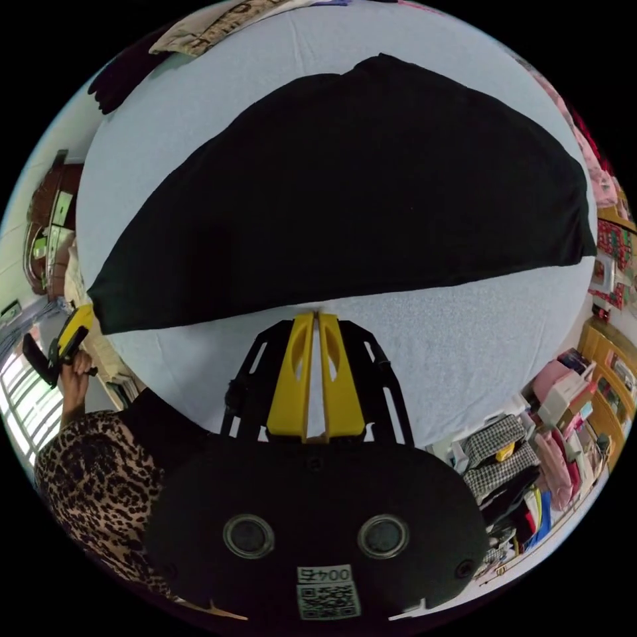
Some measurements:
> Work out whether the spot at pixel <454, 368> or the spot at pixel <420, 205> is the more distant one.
the spot at pixel <454, 368>
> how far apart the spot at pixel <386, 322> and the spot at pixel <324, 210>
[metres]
around 0.128 metres
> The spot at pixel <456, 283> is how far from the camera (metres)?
around 0.162 metres
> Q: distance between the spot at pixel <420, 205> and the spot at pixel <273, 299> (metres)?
around 0.178 metres
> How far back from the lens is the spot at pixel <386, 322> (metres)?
around 0.189 metres
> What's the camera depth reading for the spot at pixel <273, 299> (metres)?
around 0.197 metres
